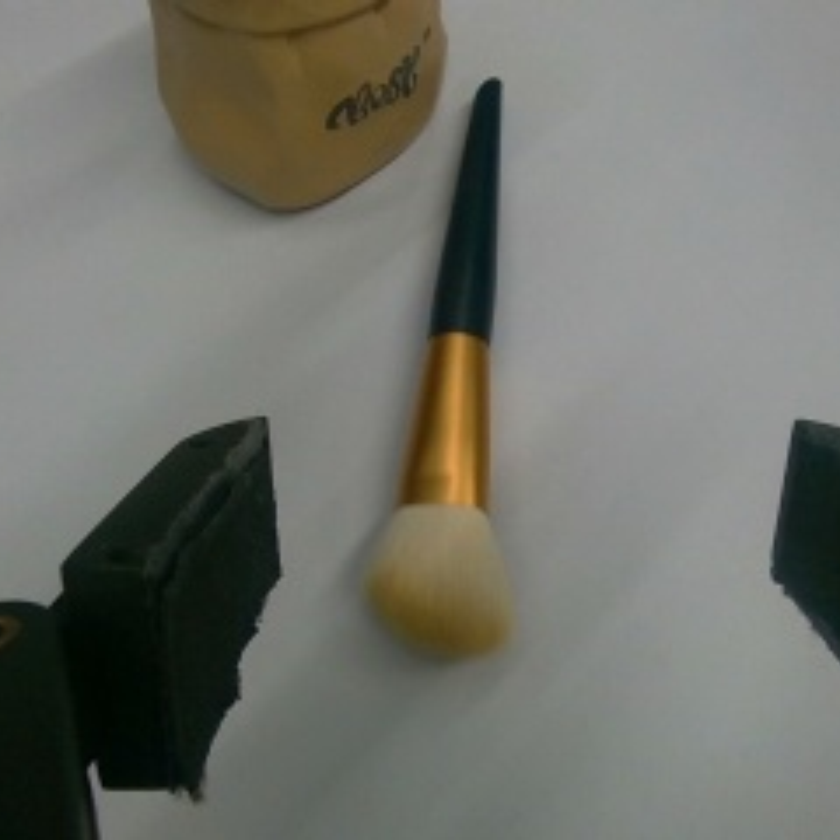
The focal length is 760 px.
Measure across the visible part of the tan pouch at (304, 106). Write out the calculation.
Physical size ≈ 7.6 cm
Opposite edges: (166, 106), (432, 106)
Apparent size = 432 − 166 = 266 px
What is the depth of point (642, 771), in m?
0.170
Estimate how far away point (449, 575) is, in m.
0.164
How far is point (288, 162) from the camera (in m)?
0.206
